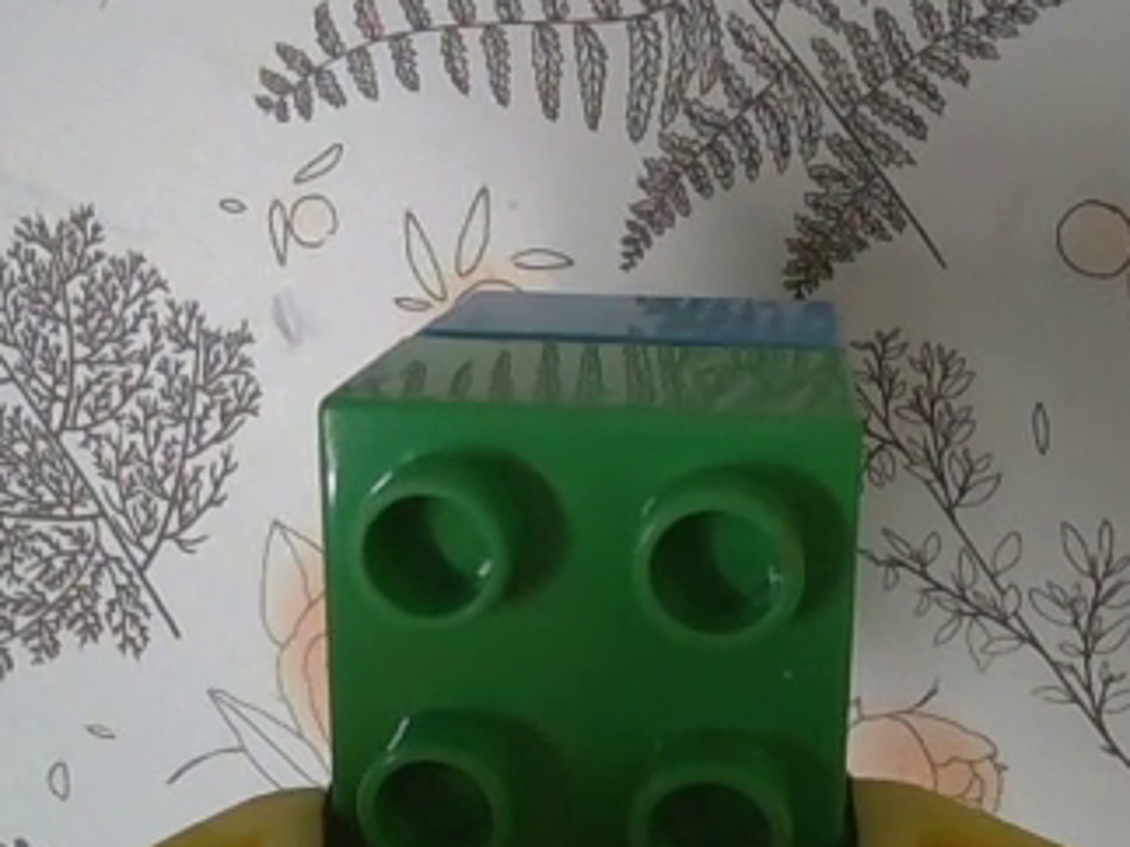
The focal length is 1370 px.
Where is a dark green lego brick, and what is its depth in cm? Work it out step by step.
Position in the image: (585, 537)
Edge pixels: (337, 745), (841, 745)
Size in the image = 841 − 337 = 504 px
True size ≈ 3.0 cm
Depth = focal length × true size ÷ size in the image = 1370 × 3.0 ÷ 504 = 8.2 cm
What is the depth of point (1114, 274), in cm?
14.7
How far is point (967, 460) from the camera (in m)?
0.153
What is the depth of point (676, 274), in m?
0.154
